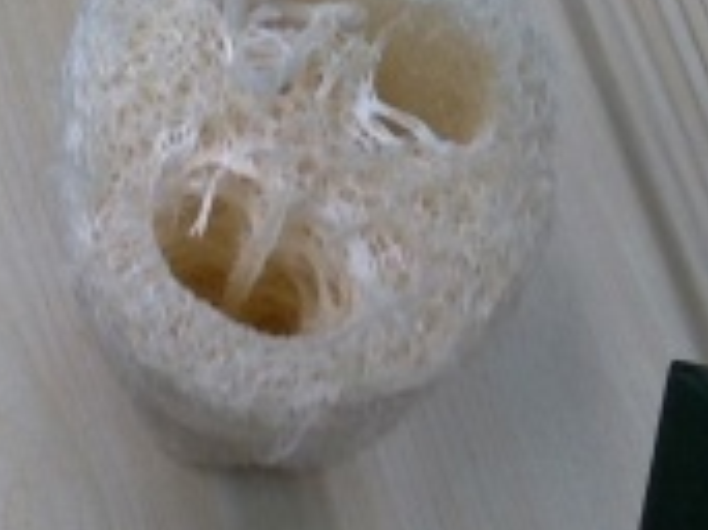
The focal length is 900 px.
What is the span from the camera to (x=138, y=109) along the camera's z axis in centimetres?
9.9

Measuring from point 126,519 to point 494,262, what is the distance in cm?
9.4

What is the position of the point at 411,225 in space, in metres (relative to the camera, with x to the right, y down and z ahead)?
(0.006, -0.004, 0.106)

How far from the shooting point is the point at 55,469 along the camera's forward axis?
16.3cm

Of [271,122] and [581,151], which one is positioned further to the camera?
[581,151]

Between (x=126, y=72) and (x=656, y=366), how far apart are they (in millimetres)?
128

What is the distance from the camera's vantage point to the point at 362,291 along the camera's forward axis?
10.4 centimetres

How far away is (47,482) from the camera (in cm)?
16.3

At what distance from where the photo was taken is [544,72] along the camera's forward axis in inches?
4.46

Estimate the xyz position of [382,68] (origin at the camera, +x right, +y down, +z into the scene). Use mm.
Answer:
(3, -23, 111)

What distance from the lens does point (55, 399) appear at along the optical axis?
0.167 meters

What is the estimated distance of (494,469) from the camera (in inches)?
6.95

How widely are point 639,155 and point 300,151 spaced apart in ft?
0.376

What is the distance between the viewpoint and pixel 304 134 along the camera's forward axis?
10.4 centimetres

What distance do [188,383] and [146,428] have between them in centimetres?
7.7

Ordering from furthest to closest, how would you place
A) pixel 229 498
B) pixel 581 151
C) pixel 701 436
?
pixel 581 151 > pixel 229 498 > pixel 701 436

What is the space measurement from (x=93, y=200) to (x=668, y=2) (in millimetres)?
155

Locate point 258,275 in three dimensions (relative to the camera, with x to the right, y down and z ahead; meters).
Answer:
(-0.012, 0.001, 0.108)

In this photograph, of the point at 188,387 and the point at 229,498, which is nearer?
the point at 188,387

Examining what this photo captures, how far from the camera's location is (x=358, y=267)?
0.104m

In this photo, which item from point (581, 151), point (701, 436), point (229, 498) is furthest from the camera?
point (581, 151)

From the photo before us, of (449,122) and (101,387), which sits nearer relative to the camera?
(449,122)

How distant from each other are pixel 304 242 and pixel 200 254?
0.48 inches
